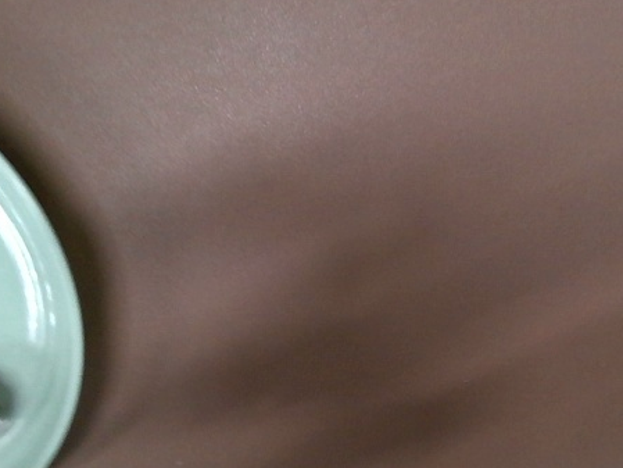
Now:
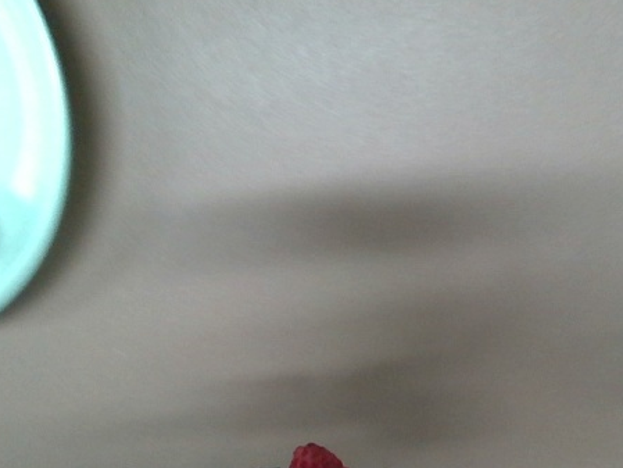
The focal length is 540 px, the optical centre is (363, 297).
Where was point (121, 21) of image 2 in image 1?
[84, 140]
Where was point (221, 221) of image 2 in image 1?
[243, 306]
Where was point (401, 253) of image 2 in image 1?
[429, 280]
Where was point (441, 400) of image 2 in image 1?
[507, 407]
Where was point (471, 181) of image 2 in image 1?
[477, 190]
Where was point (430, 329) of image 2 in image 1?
[478, 344]
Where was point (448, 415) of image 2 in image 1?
[517, 419]
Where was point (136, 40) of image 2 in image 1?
[106, 155]
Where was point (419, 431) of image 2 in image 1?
[494, 443]
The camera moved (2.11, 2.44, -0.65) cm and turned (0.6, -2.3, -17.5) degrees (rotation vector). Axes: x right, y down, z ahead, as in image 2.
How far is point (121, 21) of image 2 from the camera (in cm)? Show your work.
Match in image 1: (84, 140)
Lens distortion: small
With the camera's turn undone = (84, 140) rotated by (-0.6, 2.3, 17.5) degrees = (169, 77)
Parallax in y = 77 - 21 = 56 px
Pixels from centre = 77 - 297 = -220 px
Depth = (focal length × move down - pixels from centre × move ahead) / parallax = (540 × 2.44 - (-220) × (-0.65)) / 56 = (1317.6 - 143) / 56 = 1174.6 / 56 = 21.0 cm
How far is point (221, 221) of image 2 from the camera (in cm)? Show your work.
Match in image 1: (243, 306)
Lens distortion: small
With the camera's turn undone = (243, 306) rotated by (-0.6, 2.3, 17.5) degrees = (267, 279)
Parallax in y = 279 - 221 = 58 px
Pixels from centre = 279 - 297 = -18 px
Depth = (focal length × move down - pixels from centre × move ahead) / parallax = (540 × 2.44 - (-18) × (-0.65)) / 58 = (1317.6 - 11.7) / 58 = 1305.9 / 58 = 22.5 cm
